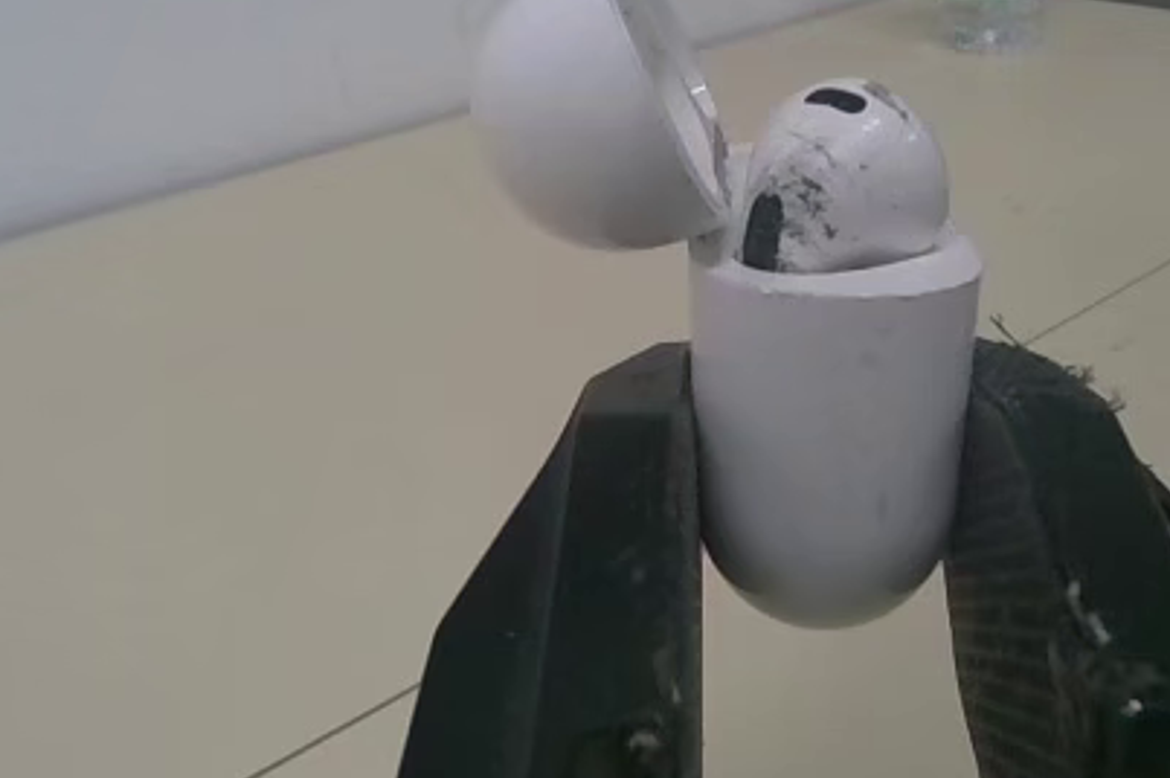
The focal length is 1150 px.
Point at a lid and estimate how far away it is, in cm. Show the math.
Position in the image: (590, 94)
Edges: (488, 154), (698, 69)
Span in pixels = √((698 − 488)² + (154 − 69)²) = 227 px
Actual span ≈ 1.5 cm
Distance = focal length × actual span / span in pixels = 1150 × 1.5 / 227 = 7.6 cm
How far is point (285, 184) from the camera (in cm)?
59.7
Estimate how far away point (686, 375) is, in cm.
8.3
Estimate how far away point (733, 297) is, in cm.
7.5
